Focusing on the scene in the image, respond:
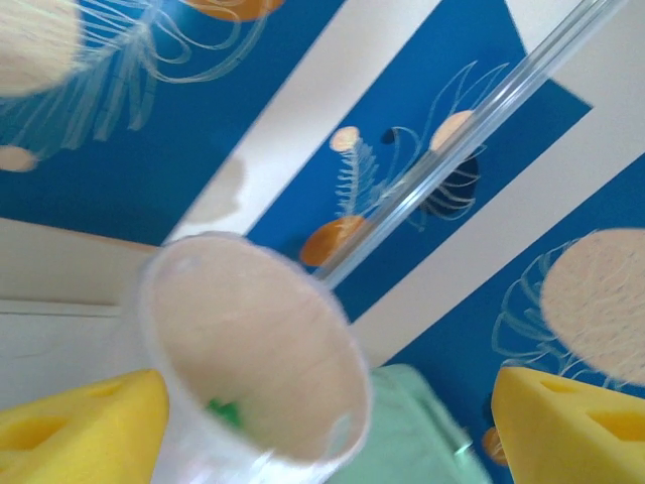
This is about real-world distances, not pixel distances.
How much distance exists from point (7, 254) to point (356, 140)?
525mm

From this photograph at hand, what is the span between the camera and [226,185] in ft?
1.971

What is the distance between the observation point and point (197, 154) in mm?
537

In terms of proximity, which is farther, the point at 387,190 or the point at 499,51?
the point at 387,190

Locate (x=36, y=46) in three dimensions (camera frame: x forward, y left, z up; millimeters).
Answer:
(368, 269, 182)

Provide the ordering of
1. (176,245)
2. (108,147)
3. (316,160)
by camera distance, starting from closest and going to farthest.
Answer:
(176,245), (108,147), (316,160)

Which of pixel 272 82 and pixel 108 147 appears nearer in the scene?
pixel 108 147

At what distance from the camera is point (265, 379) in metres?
0.524

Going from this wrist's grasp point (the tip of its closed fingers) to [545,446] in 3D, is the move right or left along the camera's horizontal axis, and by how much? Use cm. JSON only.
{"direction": "right", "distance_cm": 4.0}

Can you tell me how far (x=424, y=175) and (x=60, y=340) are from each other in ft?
2.240

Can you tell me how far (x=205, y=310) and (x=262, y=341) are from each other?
86mm

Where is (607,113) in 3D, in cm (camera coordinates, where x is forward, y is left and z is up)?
(65.2, -47.3, 21.3)

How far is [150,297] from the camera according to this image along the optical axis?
313 mm

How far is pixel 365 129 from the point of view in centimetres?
65.4

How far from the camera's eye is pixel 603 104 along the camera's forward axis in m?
0.657

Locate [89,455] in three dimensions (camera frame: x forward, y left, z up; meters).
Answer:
(0.065, 0.039, -0.036)

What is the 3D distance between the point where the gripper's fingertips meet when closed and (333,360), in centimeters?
39.8

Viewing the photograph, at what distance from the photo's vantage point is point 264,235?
73.2 centimetres

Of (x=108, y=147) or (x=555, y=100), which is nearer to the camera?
(x=108, y=147)

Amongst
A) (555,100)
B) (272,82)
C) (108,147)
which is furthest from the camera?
(555,100)

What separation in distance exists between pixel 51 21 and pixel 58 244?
0.293m

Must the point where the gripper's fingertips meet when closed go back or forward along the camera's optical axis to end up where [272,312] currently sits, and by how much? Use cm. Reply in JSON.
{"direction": "forward", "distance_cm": 42.2}

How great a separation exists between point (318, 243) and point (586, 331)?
19.55 inches

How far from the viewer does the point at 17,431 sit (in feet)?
0.227

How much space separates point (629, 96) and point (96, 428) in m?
0.828

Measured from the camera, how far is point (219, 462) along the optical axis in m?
0.272

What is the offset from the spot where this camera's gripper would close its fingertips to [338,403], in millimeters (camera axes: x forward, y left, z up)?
(346, -15, -146)
